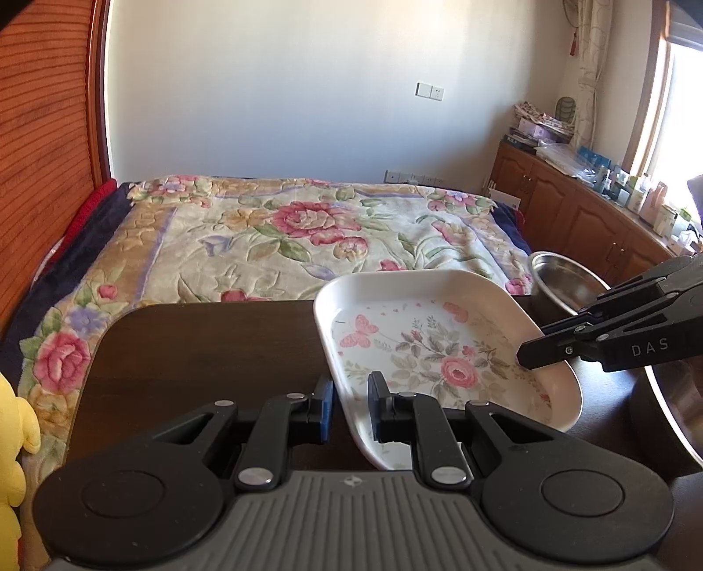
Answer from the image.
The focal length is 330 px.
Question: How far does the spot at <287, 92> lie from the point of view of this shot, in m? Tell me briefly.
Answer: Around 1.449 m.

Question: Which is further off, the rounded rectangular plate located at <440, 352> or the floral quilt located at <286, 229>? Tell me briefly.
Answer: the floral quilt

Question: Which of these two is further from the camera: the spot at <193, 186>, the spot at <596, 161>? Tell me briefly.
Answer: The spot at <596, 161> is more distant.

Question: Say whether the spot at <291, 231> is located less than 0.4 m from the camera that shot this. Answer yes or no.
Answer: no

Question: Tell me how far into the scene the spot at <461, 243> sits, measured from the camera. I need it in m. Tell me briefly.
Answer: Close to 0.976 m.

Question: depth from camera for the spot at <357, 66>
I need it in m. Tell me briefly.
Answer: Approximately 1.420 m.

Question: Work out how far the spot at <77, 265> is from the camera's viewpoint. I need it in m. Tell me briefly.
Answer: Somewhere near 0.532 m.

